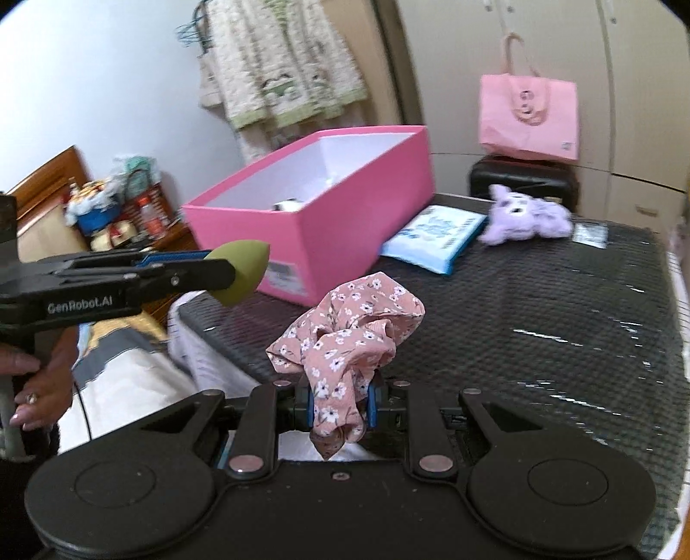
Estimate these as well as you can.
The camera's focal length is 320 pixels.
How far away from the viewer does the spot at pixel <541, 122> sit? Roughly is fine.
about 70 centimetres
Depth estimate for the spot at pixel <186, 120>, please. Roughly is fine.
about 127 centimetres
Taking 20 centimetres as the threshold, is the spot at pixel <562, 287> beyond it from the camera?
yes
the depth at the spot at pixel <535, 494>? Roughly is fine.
about 4 centimetres
